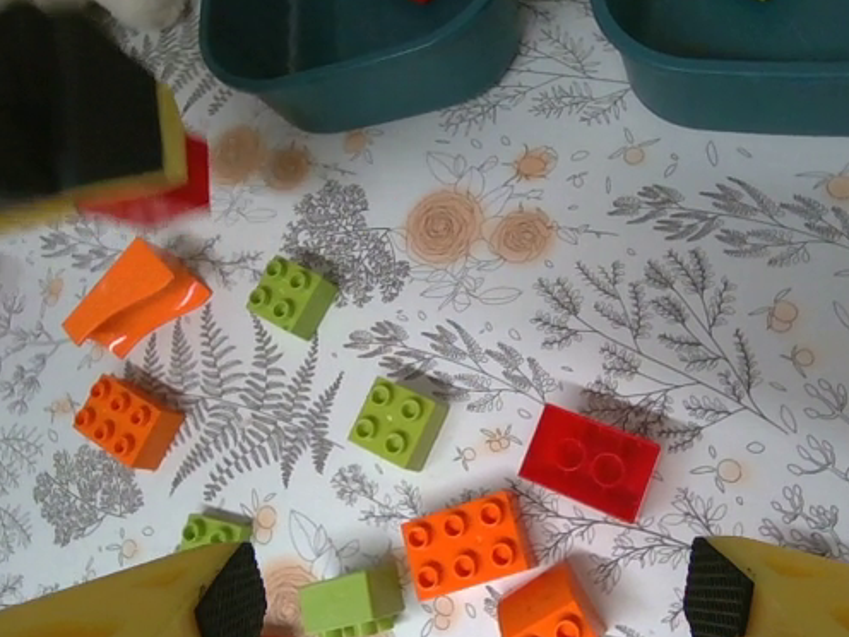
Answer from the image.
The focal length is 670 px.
Prompt: In 'from the camera, the bumpy orange lego seen at (548, 617) is on the ___ of the green brick seen at (399, 423)', which option is incorrect, right or left? Answer in JSON.
Response: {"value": "left"}

Prompt: If you stood in front of the camera facing into its lens, which hand would be on the side of the smooth curved orange lego seen at (148, 290): left or right? Answer in JSON.
Response: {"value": "right"}

Prompt: In a NumPy image array indexed as img[row, col] with row 0 at the top, is the row index of the bumpy orange lego seen at (548, 617) smaller than that of the smooth curved orange lego seen at (148, 290)? Answer in JSON.
Response: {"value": "no"}

Prompt: Trimming the image upward from its lower edge, which of the orange brick seen at (471, 543) or the smooth curved orange lego seen at (148, 290) is the first to be trimmed off? Answer in JSON.
Response: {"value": "the orange brick"}

Prompt: Going to the smooth curved orange lego seen at (148, 290) after the green brick seen at (399, 423), would the gripper head right or left? Answer in JSON.
Response: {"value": "left"}

